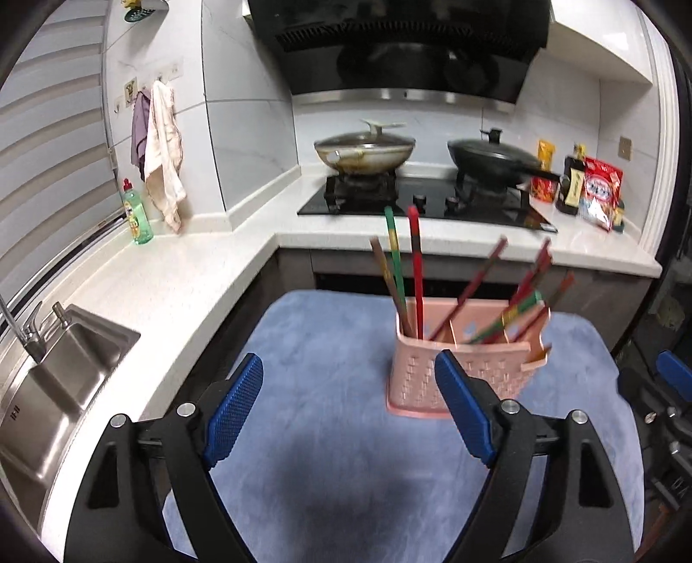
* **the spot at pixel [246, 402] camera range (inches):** 3.6
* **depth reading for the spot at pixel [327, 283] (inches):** 28.0
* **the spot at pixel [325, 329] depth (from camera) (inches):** 17.2
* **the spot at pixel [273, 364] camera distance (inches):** 14.9
